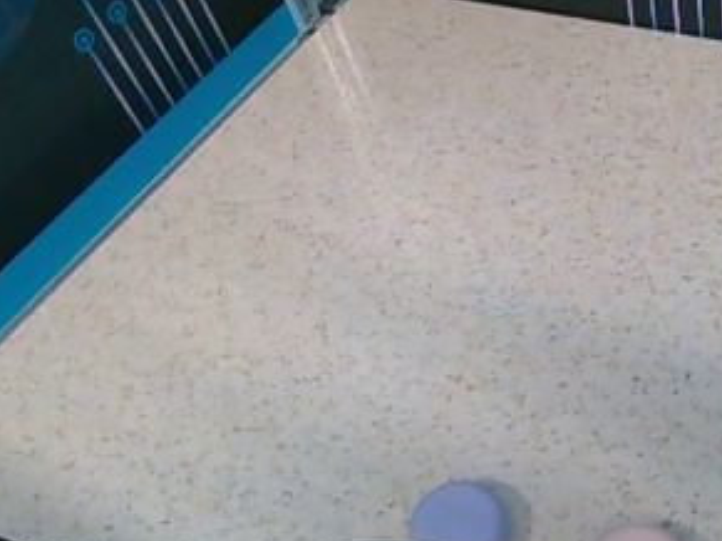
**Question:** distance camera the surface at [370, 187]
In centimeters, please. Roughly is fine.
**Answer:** 68 cm from the camera.

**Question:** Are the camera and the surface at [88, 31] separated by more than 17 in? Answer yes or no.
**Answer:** Yes

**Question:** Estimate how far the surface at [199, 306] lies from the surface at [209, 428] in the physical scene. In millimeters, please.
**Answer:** About 100 mm apart.

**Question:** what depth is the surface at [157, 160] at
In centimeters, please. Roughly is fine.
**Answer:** Close to 79 cm.

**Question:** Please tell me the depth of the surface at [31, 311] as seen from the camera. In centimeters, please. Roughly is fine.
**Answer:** About 70 cm.

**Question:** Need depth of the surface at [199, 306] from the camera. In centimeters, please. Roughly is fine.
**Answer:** The depth is 65 cm.

